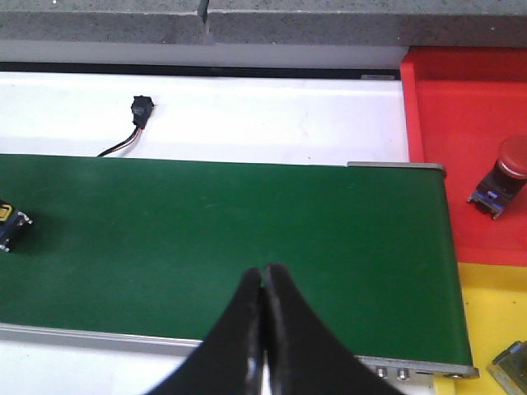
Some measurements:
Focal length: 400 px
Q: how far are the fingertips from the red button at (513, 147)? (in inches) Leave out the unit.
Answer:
11.4
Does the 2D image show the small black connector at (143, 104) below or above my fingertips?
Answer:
above
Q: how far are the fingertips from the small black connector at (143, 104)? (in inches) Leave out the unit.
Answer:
15.8
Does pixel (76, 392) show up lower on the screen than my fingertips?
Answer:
yes
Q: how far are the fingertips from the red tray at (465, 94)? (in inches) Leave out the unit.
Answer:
16.6
